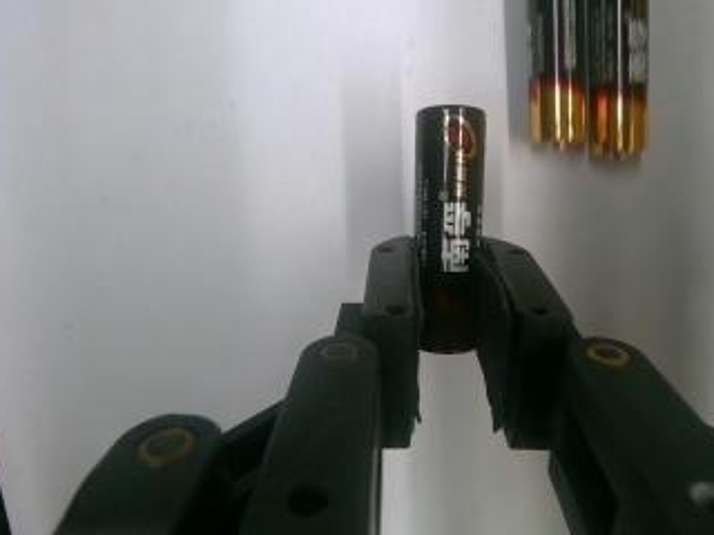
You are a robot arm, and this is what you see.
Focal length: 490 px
[request] What is the true length of the dark battery located at (449, 125), not its size in pixels?
[a] 5 centimetres [b] 12 centimetres [c] 21 centimetres [d] 8 centimetres
[reply] a
